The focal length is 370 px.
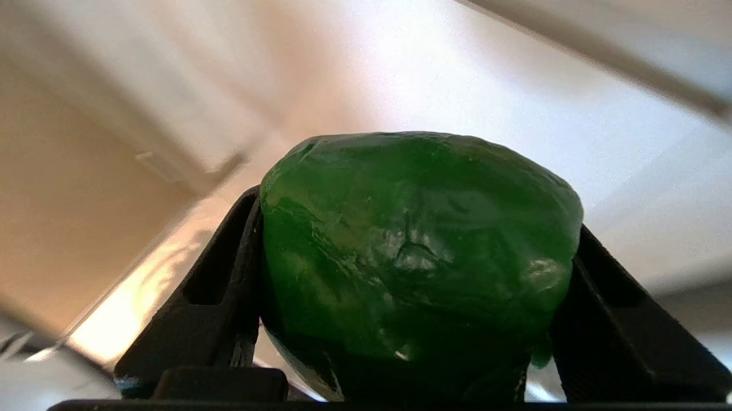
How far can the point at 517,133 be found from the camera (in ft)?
1.174

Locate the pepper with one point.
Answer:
(417, 256)

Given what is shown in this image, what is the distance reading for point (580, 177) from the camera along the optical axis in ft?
1.231

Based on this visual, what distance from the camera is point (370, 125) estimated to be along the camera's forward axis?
0.454 metres

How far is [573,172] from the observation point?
0.373 metres

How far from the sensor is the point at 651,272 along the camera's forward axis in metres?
0.439
